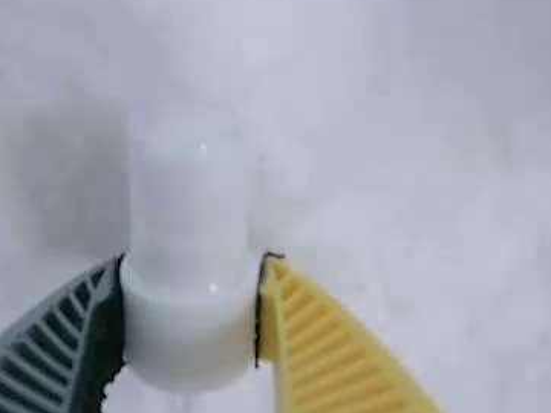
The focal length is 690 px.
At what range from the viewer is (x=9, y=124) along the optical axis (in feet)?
0.392

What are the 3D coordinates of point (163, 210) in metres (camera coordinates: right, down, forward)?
(-0.017, 0.001, 0.107)

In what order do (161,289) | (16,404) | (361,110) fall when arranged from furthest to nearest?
(361,110) > (161,289) > (16,404)

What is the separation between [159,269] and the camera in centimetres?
11.0

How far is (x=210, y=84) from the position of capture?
0.125m

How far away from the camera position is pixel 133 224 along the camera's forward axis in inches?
4.42

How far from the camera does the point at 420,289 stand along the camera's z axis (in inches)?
5.57

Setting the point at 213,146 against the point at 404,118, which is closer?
the point at 213,146

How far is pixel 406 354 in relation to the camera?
0.145 metres

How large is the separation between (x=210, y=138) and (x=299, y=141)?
28mm

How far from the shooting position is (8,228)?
0.406ft

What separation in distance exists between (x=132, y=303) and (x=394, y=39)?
0.220 ft

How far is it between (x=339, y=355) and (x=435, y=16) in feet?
0.213

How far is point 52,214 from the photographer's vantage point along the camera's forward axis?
0.125 m

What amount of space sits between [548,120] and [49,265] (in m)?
0.099

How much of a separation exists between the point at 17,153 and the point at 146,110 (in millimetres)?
25

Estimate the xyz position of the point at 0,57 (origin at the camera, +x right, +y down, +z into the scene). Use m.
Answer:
(-0.048, -0.026, 0.117)

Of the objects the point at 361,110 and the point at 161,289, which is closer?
the point at 161,289

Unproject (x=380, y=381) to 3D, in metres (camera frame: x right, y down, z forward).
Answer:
(0.014, 0.024, 0.100)

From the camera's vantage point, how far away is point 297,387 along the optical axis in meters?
0.100

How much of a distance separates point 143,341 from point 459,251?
65mm

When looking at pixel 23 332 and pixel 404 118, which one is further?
pixel 404 118

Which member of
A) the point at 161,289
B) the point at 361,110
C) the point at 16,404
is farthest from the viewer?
the point at 361,110
